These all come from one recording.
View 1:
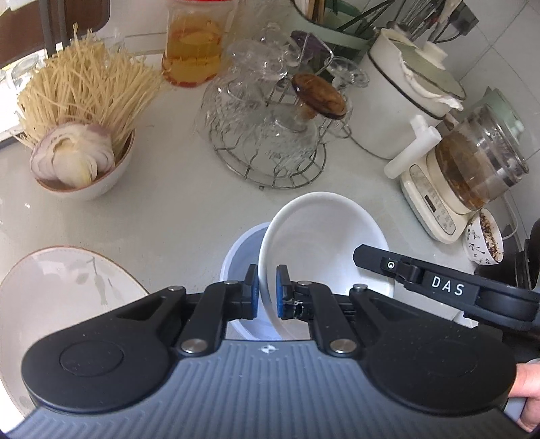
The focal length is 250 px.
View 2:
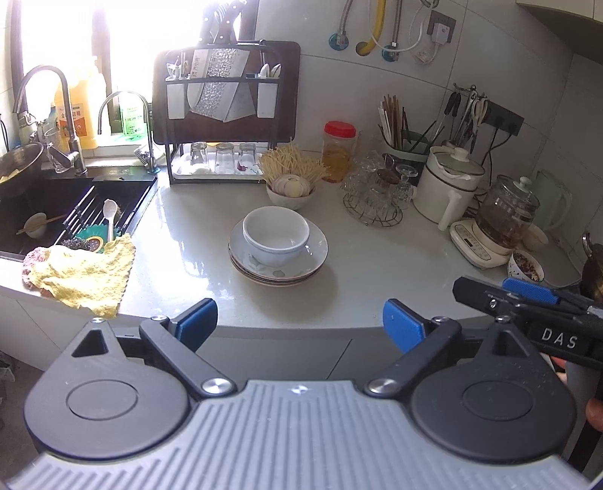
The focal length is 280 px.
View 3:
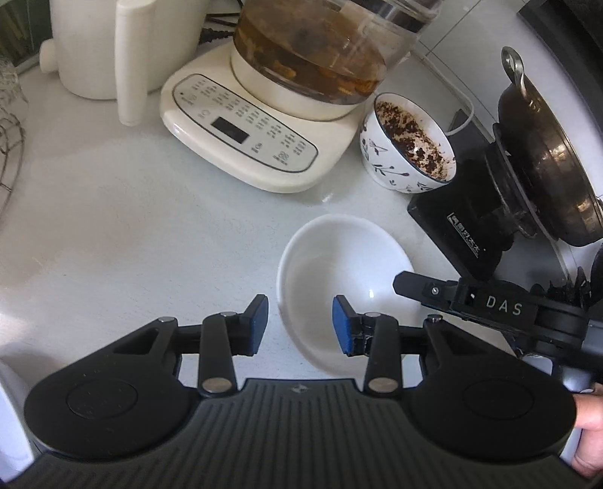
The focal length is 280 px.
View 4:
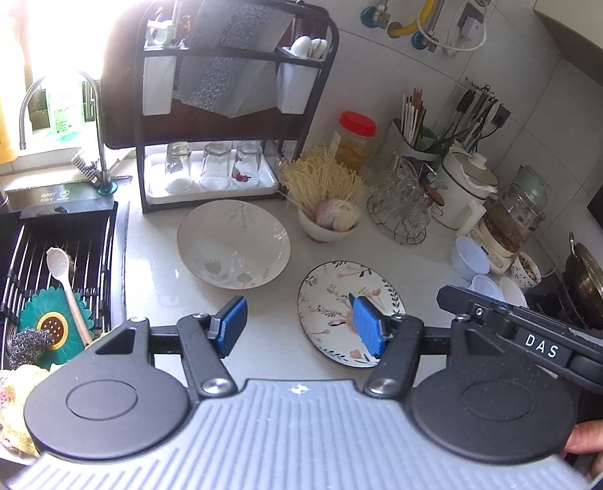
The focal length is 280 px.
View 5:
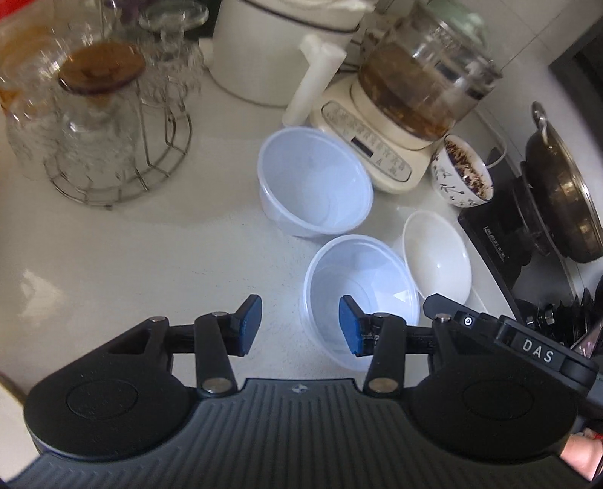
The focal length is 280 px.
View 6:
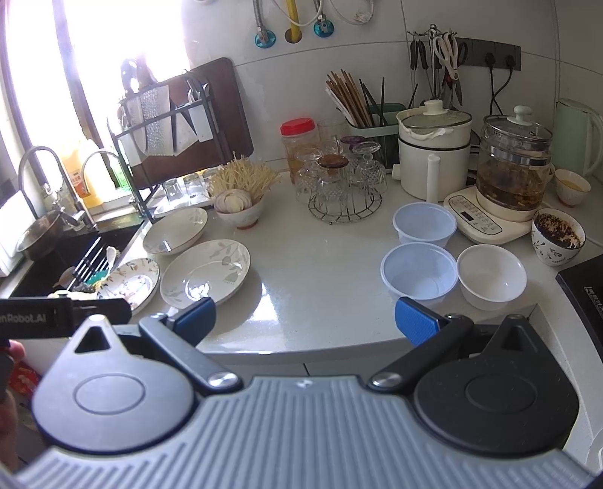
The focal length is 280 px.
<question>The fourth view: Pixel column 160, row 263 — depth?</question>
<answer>0.404 m.</answer>
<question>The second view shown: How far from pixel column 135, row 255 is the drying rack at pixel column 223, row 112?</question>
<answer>0.392 m.</answer>
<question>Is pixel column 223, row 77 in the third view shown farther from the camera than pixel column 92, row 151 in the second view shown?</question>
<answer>No.</answer>
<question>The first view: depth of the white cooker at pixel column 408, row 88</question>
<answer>0.282 m.</answer>
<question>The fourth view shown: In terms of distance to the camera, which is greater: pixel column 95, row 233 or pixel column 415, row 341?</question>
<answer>Pixel column 95, row 233.</answer>
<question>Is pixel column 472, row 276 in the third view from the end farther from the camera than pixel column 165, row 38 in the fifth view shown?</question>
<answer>Yes.</answer>
